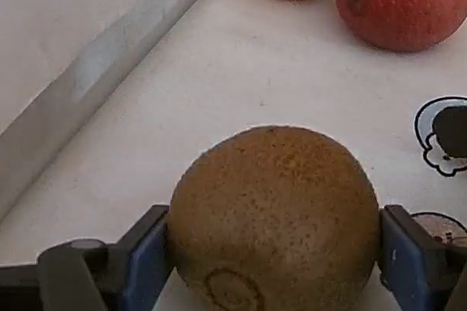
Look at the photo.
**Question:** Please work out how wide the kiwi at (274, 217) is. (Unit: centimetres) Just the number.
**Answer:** 5

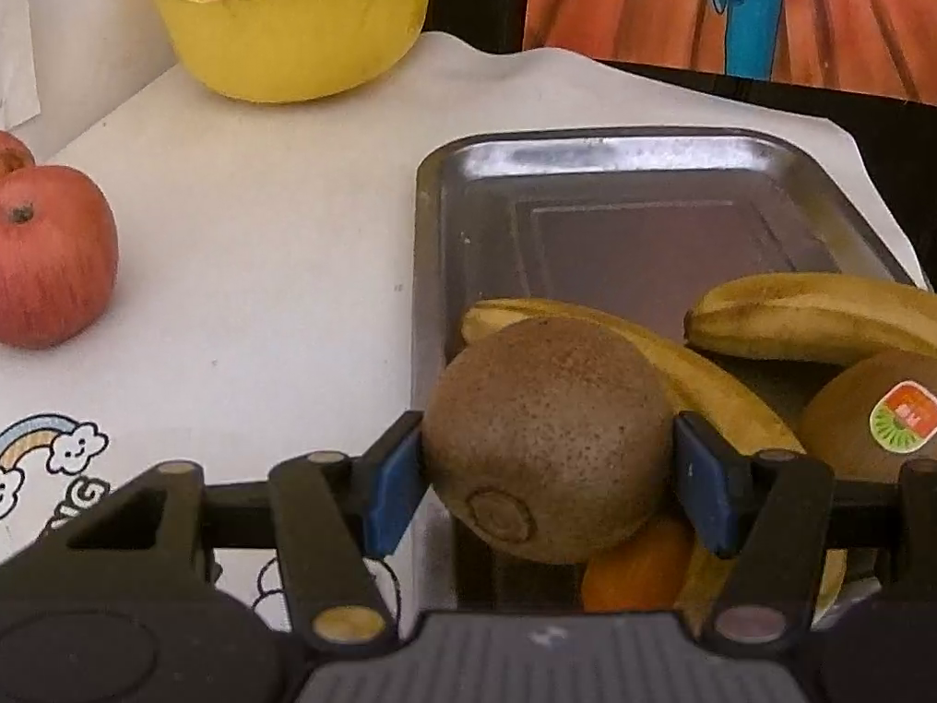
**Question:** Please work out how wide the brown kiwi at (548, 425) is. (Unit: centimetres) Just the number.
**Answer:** 5

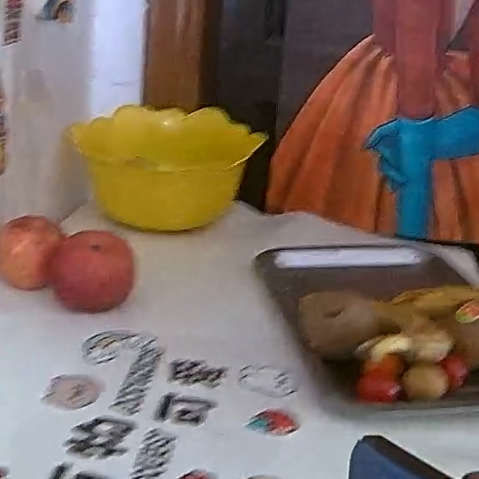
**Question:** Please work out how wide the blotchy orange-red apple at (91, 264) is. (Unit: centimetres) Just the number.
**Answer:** 7

